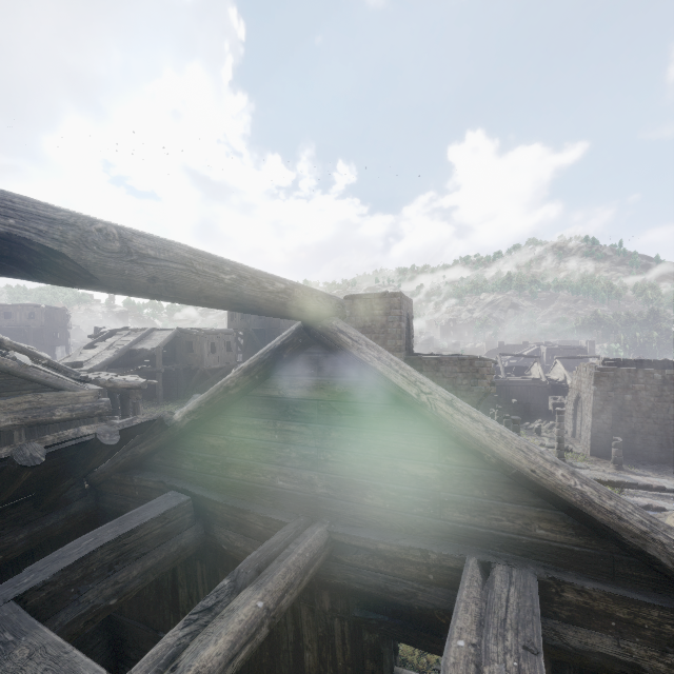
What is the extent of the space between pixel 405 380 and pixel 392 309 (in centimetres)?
2014

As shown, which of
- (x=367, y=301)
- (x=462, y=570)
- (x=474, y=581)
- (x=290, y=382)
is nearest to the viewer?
(x=474, y=581)

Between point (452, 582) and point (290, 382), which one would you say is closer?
point (452, 582)

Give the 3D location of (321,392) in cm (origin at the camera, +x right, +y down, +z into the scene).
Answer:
(-20, 71, 431)

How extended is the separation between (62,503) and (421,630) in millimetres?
5713

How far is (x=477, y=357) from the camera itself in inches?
891

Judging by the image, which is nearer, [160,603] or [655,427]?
[160,603]

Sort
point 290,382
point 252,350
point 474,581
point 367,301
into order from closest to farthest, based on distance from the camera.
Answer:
point 474,581 → point 290,382 → point 367,301 → point 252,350

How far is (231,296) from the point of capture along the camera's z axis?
288 centimetres

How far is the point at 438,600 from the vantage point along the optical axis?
11.5 ft

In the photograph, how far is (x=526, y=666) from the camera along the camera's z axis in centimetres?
224

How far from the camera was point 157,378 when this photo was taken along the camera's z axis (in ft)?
83.6

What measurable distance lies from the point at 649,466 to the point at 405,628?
30294 mm

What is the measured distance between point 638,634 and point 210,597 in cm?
370

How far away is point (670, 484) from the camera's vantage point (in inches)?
798

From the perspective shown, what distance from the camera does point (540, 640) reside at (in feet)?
7.93

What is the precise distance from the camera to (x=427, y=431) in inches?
148

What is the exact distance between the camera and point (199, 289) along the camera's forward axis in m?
2.60

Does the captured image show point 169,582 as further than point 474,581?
Yes

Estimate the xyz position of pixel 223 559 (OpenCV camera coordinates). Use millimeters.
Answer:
(-1667, 3279, 4961)

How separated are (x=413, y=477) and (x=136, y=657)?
6682mm

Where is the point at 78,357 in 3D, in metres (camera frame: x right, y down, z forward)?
(-19.54, 1.55, 25.47)

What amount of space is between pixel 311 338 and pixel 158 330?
28589mm
